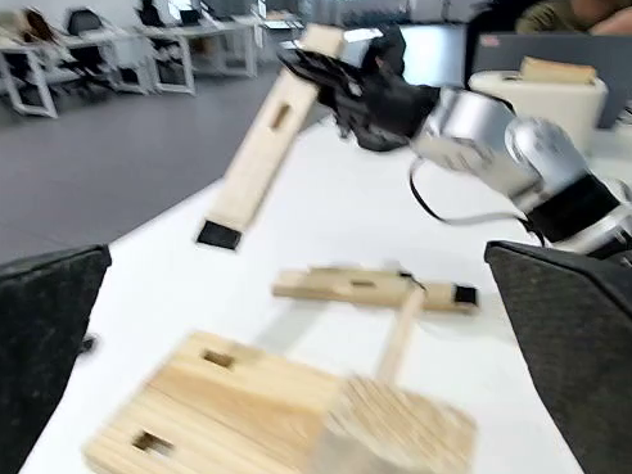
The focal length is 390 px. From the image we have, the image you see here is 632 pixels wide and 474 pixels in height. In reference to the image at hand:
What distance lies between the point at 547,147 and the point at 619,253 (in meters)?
0.105

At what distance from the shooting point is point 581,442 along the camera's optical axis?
0.065m

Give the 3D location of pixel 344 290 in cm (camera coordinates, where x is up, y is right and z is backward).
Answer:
(-6.5, 3.5, -46.2)

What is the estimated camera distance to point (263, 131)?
0.366 metres

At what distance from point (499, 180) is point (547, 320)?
11.63 inches

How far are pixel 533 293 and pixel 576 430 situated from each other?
25 millimetres

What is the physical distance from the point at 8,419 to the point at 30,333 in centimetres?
1.4

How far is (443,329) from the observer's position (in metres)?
0.413

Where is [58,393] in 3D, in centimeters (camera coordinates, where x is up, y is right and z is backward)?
(-3.1, -5.1, -7.8)

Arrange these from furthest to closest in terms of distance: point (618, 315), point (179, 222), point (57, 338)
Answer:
point (179, 222)
point (57, 338)
point (618, 315)

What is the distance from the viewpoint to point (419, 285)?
452 millimetres

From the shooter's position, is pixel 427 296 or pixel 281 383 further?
pixel 427 296

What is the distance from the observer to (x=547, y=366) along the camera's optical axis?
0.242 ft

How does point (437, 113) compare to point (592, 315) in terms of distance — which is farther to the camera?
point (437, 113)

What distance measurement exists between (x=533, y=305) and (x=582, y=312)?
0.047 feet

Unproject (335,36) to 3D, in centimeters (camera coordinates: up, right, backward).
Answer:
(18.9, 1.9, -37.3)

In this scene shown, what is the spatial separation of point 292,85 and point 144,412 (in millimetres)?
315

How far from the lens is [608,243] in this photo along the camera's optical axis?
0.313 metres

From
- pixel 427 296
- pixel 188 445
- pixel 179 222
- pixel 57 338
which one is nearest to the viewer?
pixel 57 338

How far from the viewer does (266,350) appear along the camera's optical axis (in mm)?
404

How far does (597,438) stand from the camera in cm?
6.1

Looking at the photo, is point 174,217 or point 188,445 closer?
point 188,445

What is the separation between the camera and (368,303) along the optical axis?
456mm
